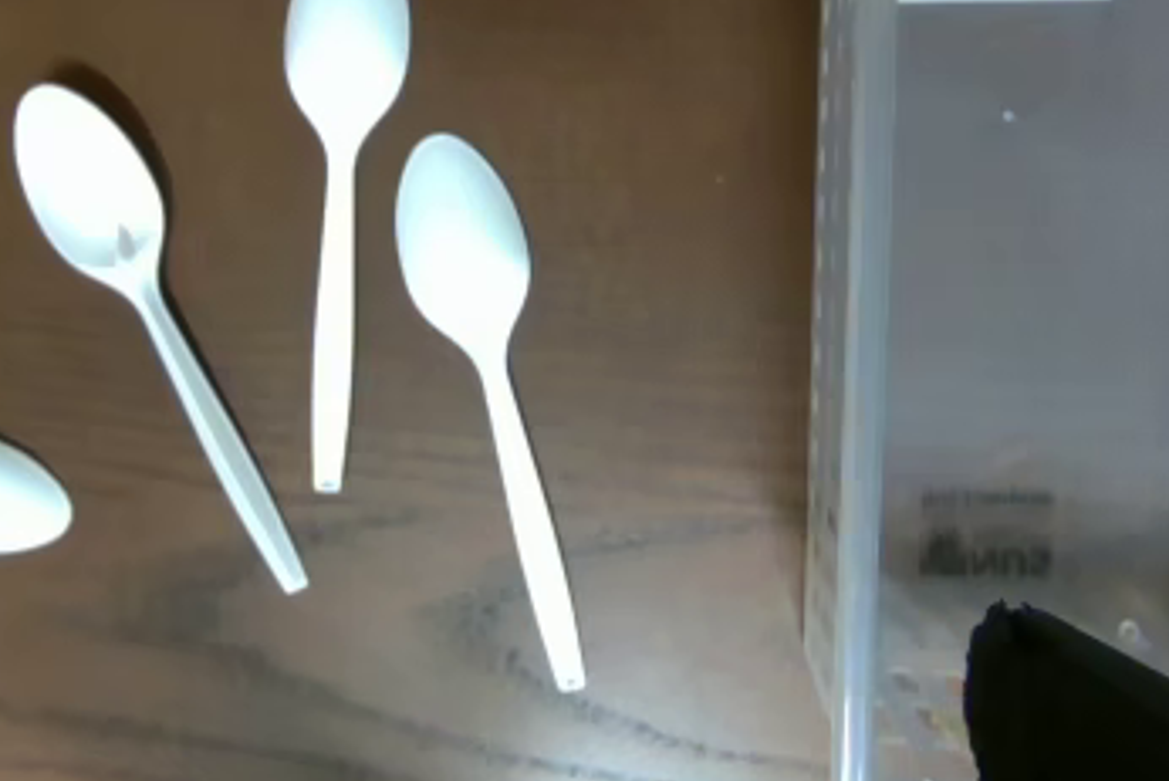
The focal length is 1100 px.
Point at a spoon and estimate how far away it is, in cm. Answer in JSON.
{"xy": [457, 224], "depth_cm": 32.3}
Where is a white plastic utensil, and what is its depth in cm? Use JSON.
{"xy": [82, 170], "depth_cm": 32.4}
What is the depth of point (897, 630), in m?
0.32
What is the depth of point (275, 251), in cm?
33.1
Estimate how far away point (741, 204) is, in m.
0.32
